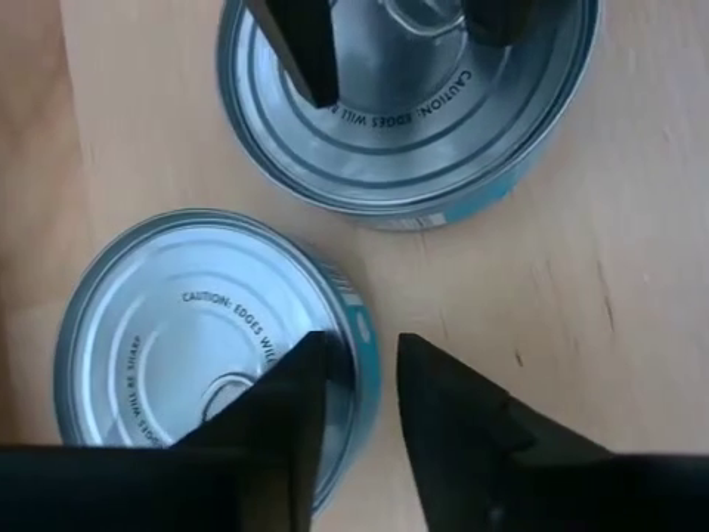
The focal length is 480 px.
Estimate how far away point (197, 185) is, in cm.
15.1
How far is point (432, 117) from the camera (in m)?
0.10
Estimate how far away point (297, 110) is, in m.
0.10
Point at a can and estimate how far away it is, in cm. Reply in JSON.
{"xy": [203, 294], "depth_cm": 11.2}
